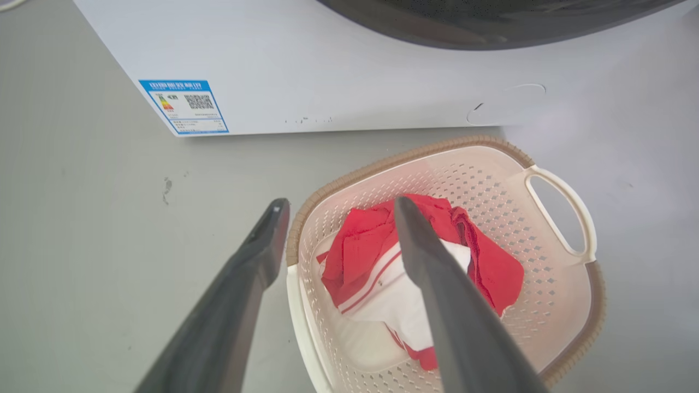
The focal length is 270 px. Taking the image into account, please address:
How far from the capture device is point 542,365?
242 mm

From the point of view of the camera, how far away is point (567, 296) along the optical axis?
0.287 metres

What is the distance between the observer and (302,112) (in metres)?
0.375

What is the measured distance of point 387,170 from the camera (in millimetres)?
296

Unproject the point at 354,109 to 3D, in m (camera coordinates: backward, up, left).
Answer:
(-0.386, 0.112, -0.009)

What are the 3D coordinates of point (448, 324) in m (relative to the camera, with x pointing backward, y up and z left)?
(-0.060, -0.031, -0.023)

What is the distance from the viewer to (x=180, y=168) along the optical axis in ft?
1.337

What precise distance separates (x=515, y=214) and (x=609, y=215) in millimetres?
333

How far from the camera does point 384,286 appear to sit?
330 mm

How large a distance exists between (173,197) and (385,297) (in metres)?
0.332

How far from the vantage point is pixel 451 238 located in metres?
0.321

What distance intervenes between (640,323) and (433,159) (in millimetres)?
465

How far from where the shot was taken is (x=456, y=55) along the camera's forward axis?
1.006ft

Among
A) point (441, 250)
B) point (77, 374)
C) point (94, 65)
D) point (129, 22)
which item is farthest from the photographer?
point (94, 65)

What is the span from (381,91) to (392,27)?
0.457ft

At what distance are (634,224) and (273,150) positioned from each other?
2.320 ft

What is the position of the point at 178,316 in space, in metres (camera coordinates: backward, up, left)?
(-0.338, -0.166, 0.219)

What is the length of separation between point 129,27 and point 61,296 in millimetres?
353

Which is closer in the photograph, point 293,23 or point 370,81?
point 293,23

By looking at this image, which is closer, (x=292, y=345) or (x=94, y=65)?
(x=292, y=345)

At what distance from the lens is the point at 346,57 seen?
0.953 ft

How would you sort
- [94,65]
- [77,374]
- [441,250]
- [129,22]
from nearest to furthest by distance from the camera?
[441,250]
[129,22]
[77,374]
[94,65]
